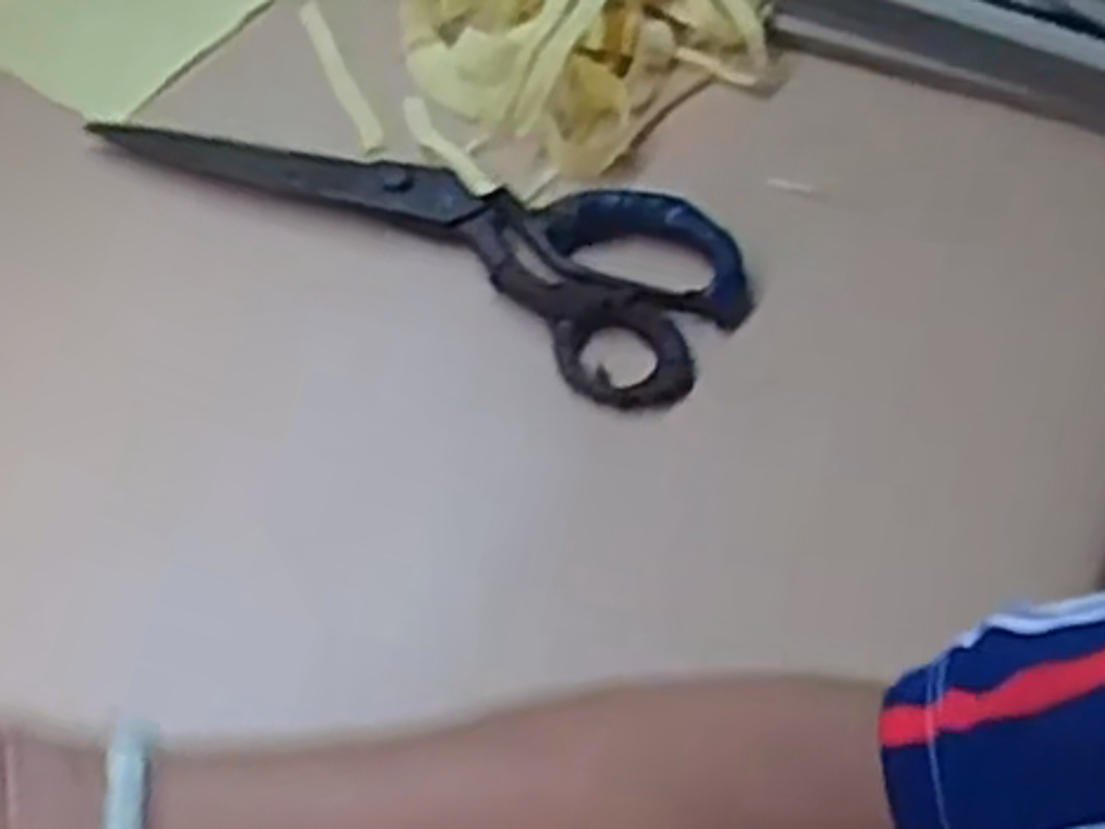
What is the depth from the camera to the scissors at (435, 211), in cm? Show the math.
Edges: (113, 124), (659, 410)
Actual size across the line of sight ≈ 21.0 cm
Size in the image = √((659 - 113)² + (410 - 124)²) = 616 px
Focal length ≈ 1520 px
Depth = focal length · actual size / size in the image = 1520 · 21.0 / 616 = 51.8 cm
